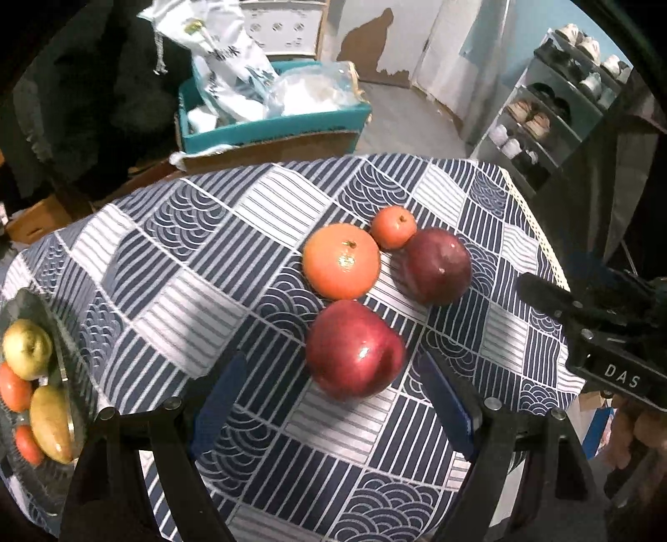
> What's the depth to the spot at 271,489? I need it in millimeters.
146 millimeters
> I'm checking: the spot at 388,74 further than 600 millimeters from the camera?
yes
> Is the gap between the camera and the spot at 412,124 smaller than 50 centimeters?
no
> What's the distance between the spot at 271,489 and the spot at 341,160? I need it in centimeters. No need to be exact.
34 centimeters
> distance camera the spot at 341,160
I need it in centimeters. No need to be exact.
28 centimeters
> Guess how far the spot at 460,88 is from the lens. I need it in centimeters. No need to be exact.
112 centimeters
